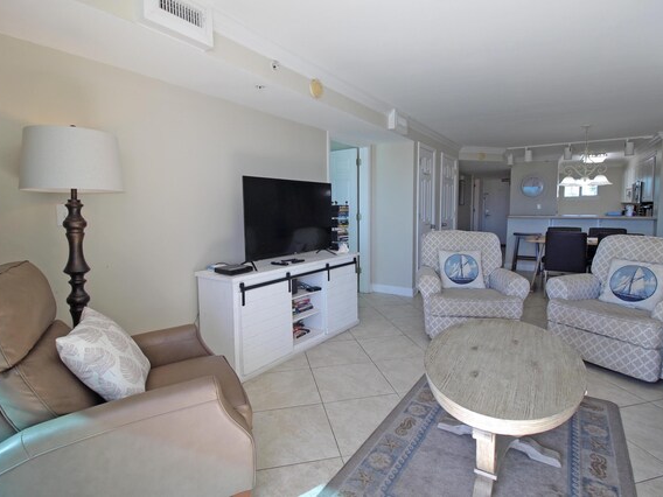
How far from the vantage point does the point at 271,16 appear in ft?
6.91

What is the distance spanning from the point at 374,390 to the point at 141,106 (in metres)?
2.34

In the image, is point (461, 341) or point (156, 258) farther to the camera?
point (156, 258)

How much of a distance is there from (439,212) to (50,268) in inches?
200

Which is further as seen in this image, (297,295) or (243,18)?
(297,295)

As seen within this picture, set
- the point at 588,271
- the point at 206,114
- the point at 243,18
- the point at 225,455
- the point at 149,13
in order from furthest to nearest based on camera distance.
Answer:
the point at 588,271
the point at 206,114
the point at 243,18
the point at 149,13
the point at 225,455

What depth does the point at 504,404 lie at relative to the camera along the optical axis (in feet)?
4.64

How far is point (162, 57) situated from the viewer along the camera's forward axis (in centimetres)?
211

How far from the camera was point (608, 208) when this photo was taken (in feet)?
28.8

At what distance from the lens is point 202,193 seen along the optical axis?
278 cm

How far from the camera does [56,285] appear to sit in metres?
2.05

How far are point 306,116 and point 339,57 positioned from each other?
0.77m

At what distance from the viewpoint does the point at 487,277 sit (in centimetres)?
352

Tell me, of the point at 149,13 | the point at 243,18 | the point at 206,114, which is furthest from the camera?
the point at 206,114

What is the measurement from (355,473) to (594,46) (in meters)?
2.98

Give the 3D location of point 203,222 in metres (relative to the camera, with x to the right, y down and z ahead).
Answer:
(-0.95, -0.19, 2.80)

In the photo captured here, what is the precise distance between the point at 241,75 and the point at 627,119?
4.69 metres

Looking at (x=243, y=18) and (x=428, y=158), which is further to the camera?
(x=428, y=158)

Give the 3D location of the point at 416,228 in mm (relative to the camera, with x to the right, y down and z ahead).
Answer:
(1123, -270, 4959)

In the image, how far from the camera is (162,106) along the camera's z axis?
249 centimetres

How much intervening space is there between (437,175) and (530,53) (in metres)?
3.15

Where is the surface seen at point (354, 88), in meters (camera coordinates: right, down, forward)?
(0.20, -1.40, 3.26)

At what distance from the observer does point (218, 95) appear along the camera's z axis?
2769mm
